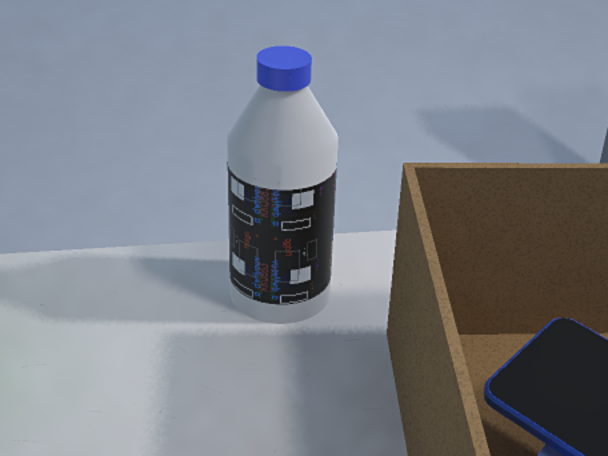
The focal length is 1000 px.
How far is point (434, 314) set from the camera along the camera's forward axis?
0.448 metres

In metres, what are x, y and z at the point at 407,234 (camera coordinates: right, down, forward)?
(0.054, 0.003, 0.525)

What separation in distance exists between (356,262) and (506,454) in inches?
7.42

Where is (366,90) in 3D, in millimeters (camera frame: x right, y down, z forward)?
(151, -335, 2443)

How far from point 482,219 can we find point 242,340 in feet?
0.523

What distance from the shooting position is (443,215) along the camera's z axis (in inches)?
21.79

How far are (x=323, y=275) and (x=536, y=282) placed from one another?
0.418 feet

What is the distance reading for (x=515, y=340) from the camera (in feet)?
1.967

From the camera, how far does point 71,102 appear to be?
2.341 metres

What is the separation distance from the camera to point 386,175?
6.927ft

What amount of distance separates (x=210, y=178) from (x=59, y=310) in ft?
4.830

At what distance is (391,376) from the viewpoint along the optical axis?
57.5 centimetres

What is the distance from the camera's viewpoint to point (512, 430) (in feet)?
1.762

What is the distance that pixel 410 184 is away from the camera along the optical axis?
521 millimetres

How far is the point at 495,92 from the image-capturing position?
96.64 inches

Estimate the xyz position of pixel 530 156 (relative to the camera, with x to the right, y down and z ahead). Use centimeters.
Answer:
(49.7, -15.7, 219.6)
